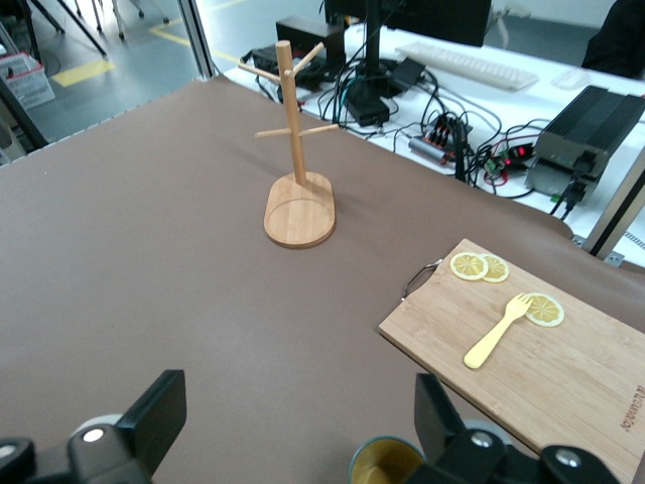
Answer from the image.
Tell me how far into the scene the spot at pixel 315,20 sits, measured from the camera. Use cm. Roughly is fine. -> approximately 122 centimeters
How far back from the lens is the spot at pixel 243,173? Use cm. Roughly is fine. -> approximately 88 centimeters
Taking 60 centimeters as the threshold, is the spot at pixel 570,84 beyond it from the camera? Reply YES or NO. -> YES
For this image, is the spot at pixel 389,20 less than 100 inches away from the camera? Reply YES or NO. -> YES
